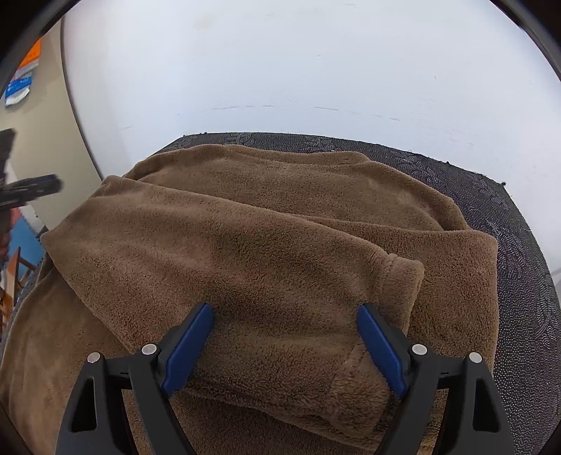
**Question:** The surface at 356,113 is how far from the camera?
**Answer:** 32.0 cm

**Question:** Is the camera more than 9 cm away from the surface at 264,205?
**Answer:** yes

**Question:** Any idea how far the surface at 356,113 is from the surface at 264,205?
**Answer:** 27.2 cm

